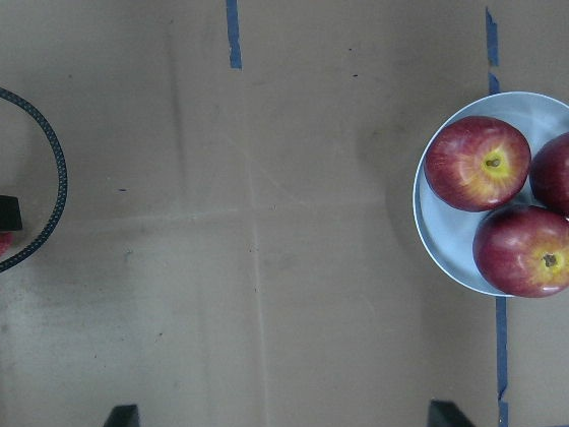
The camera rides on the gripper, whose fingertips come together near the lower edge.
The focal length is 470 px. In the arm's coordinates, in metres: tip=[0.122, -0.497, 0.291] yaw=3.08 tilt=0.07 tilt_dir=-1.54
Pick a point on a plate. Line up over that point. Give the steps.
Plate: pixel (445, 228)
Spot straight below the gripper: (262, 297)
Error right in the picture ≈ 0.167 m
Error up in the picture ≈ 0.062 m
Picture right, in the arm's axes = (cos(yaw), sin(yaw)) = (cos(3.08), sin(3.08)) = (-0.998, 0.062)
Picture up, in the arm's axes = (-sin(yaw), cos(yaw)) = (-0.062, -0.998)
Move = error right × picture right + error up × picture up = 0.167 × (-0.998, 0.062) + 0.062 × (-0.062, -0.998) = (-0.171, -0.052) m
New position = tip + move = (0.122, -0.497) + (-0.171, -0.052) = (-0.049, -0.549) m
Distance to move = √((-0.171)² + (-0.052)²) = 0.179 m
Lined up before moving (within 0.02 m)? 0.179 ≥ 0.02, so no
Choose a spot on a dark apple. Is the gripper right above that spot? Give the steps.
Dark apple: pixel (550, 167)
Spot straight below the gripper: (262, 297)
Error right in the picture ≈ 0.240 m
Error up in the picture ≈ 0.112 m
Picture right, in the arm's axes = (cos(yaw), sin(yaw)) = (cos(3.08), sin(3.08)) = (-0.998, 0.062)
Picture up, in the arm's axes = (-sin(yaw), cos(yaw)) = (-0.062, -0.998)
Move = error right × picture right + error up × picture up = 0.240 × (-0.998, 0.062) + 0.112 × (-0.062, -0.998) = (-0.246, -0.097) m
New position = tip + move = (0.122, -0.497) + (-0.246, -0.097) = (-0.124, -0.594) m
Distance to move = √((-0.246)² + (-0.097)²) = 0.264 m
Lined up (within 0.02 m)? 0.264 ≥ 0.02, so no
